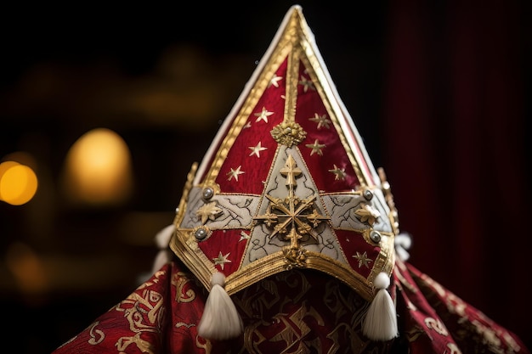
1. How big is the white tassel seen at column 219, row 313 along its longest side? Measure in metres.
0.083
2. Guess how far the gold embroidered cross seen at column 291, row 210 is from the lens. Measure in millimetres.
1113
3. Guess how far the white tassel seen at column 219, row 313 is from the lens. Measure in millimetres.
1066
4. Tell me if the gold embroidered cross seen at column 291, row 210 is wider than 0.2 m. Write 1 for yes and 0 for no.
0
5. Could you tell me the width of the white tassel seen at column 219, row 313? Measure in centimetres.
4.4
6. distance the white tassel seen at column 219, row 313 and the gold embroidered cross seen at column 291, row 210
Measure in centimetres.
16.0
